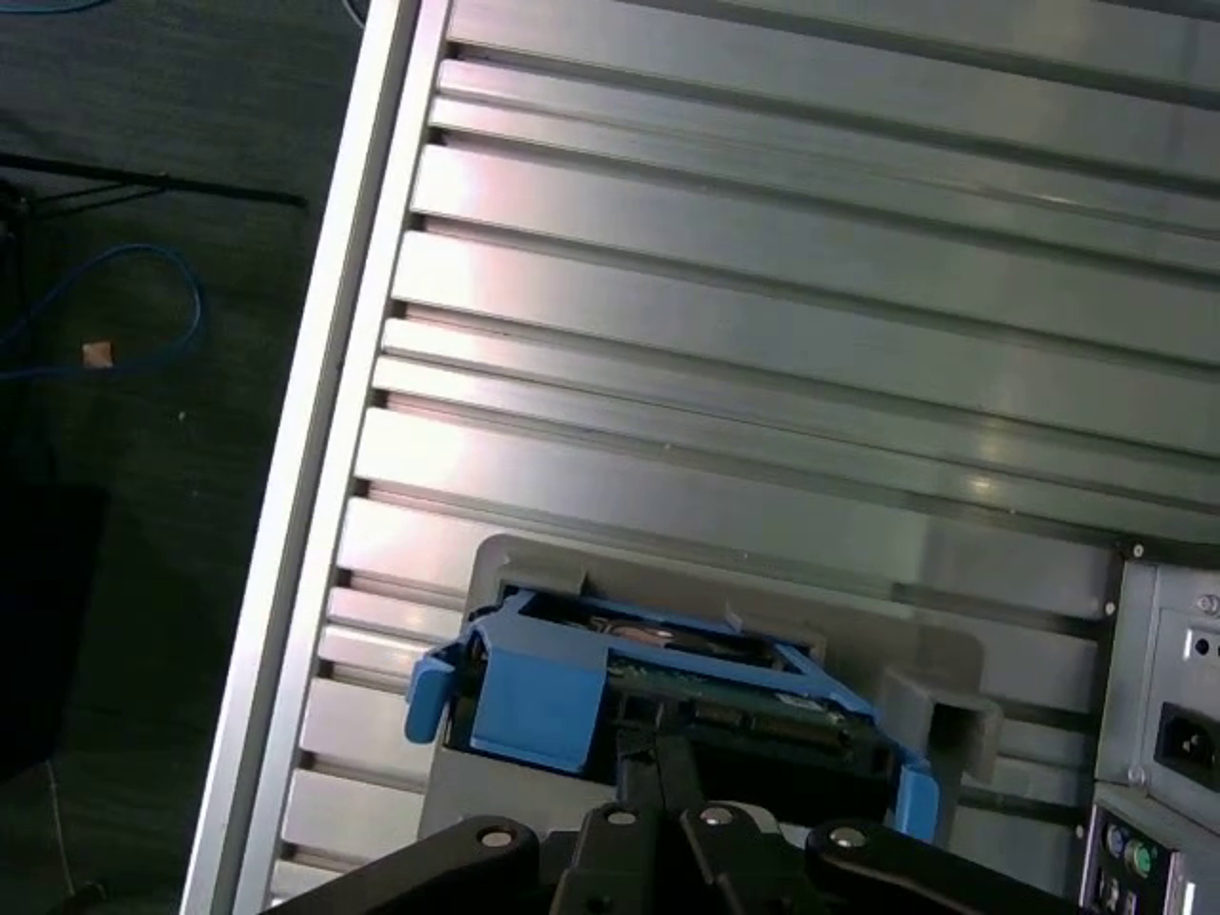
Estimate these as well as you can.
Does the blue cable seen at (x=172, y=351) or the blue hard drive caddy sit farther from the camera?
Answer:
The blue cable
